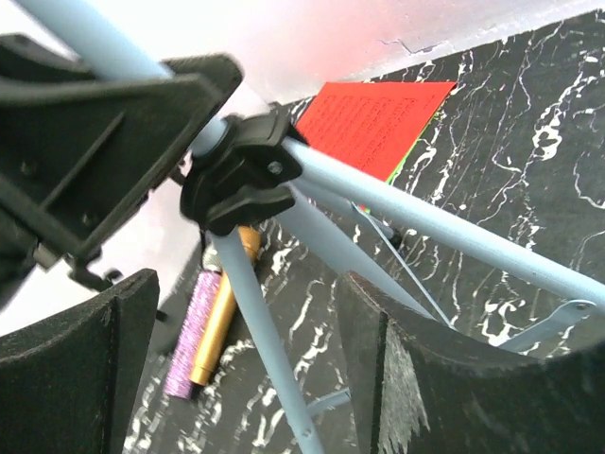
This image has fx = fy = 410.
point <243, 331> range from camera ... 21.8 in
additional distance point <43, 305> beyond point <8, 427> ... 22.3 in
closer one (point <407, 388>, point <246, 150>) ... Point <407, 388>
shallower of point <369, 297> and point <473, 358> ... Point <473, 358>
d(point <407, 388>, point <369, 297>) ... 1.4 in
